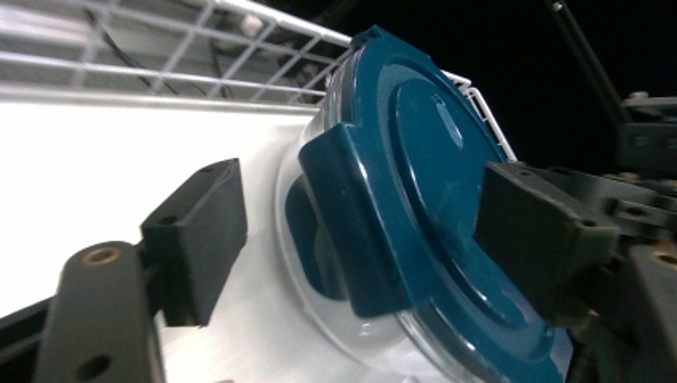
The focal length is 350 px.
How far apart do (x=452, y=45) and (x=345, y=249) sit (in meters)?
1.374

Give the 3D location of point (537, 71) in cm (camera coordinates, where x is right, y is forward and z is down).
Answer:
(66.5, 115.3, -40.5)

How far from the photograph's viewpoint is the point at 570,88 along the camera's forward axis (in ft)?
3.646

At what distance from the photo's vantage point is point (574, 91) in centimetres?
110.7

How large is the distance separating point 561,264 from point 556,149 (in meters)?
1.305

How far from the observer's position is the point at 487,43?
1.212 meters

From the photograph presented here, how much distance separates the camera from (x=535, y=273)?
0.269 feet

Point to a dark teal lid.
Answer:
(431, 198)

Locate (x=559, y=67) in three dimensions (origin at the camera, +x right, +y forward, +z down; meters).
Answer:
(0.716, 1.114, -0.402)

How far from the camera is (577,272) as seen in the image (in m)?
0.074

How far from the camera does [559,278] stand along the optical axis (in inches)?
2.96

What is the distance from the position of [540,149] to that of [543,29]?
1.275 ft

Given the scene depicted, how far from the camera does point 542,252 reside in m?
0.080

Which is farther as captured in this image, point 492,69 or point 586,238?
point 492,69

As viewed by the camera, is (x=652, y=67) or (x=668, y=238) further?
(x=652, y=67)

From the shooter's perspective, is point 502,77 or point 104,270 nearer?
point 104,270

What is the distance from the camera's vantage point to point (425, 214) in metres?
0.097
